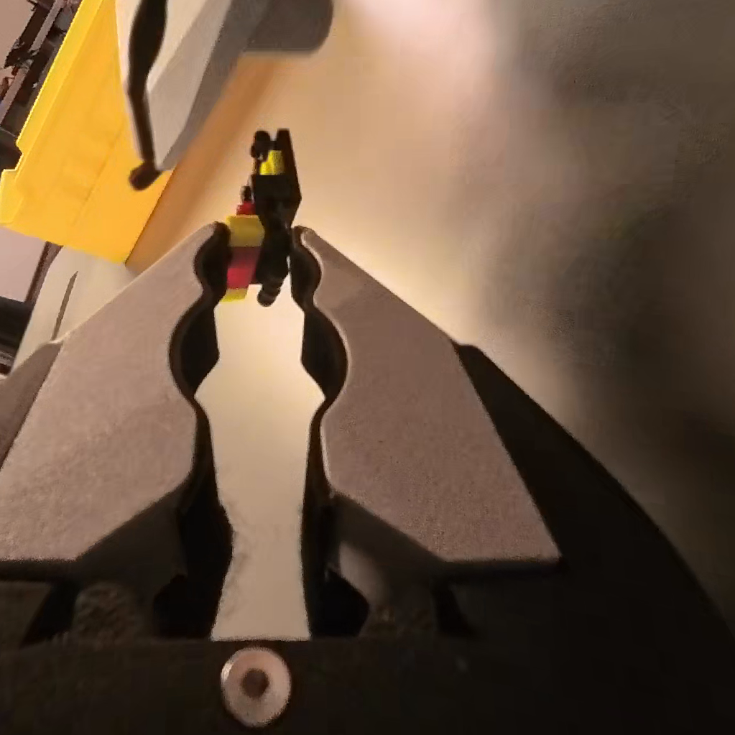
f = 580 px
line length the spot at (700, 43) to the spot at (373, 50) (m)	0.156
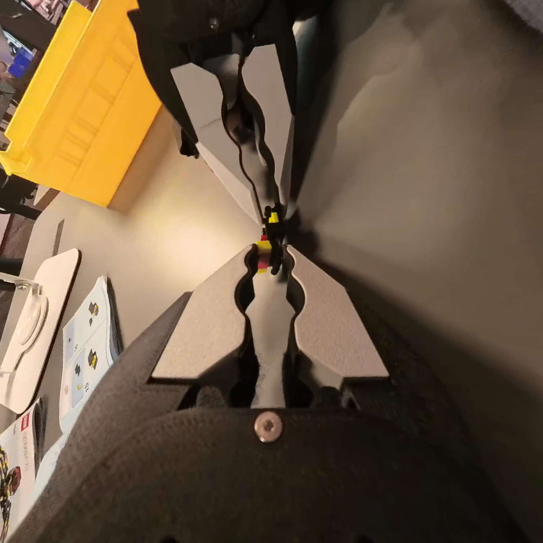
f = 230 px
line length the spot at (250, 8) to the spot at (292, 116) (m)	0.059
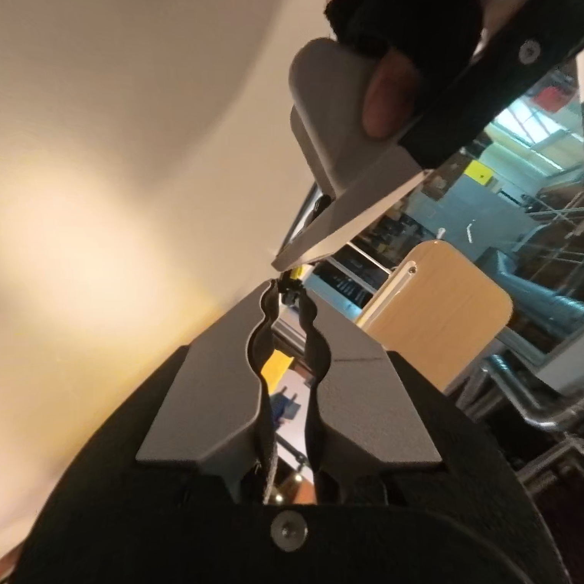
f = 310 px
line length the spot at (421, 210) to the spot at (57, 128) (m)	5.370
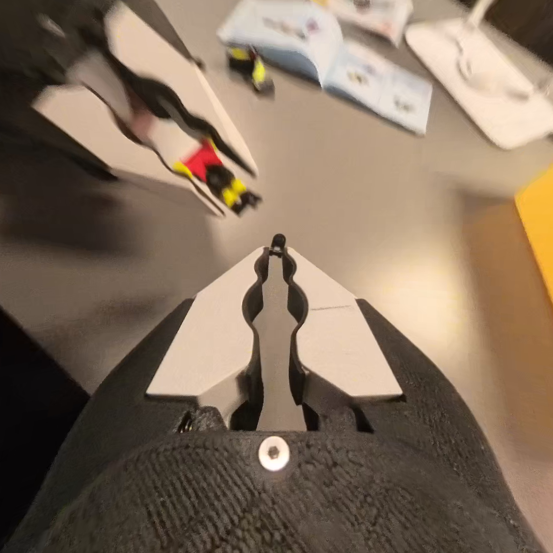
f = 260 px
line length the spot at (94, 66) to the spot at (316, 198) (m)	0.184
